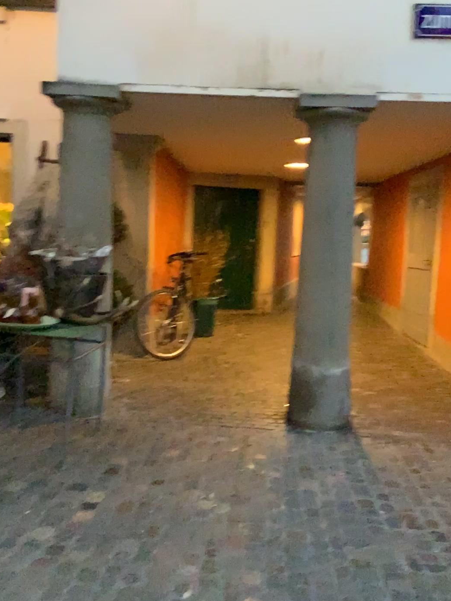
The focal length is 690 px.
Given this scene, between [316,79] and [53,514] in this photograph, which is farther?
[316,79]

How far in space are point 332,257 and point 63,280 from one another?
182 centimetres

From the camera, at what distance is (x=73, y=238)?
4.64 m

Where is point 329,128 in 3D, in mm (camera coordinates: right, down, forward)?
(707, -1170, 4646)

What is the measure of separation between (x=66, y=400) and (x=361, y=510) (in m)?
2.17

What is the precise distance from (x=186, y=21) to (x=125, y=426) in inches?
106

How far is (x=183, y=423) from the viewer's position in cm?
476

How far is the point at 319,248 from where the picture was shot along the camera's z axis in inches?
182

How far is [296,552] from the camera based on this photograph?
2890 mm

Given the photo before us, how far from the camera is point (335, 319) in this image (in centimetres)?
476

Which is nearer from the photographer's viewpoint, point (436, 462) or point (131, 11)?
point (436, 462)

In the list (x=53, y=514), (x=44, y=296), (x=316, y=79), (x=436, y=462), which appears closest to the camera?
(x=53, y=514)

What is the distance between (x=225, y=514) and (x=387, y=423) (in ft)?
6.71

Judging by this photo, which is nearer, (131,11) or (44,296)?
(44,296)

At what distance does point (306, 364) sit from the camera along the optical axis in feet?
15.5

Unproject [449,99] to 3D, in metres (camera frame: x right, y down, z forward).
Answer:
(1.47, -1.32, 4.48)

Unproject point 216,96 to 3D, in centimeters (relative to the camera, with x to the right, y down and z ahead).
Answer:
(-6, -135, 451)

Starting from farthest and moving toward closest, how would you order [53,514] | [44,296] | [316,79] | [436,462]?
[316,79], [436,462], [44,296], [53,514]

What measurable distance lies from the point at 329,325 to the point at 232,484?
1.53 m

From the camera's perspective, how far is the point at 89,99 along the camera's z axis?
470 cm

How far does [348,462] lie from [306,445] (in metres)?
0.37

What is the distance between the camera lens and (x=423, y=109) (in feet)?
15.1

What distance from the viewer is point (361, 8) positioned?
4.42 metres
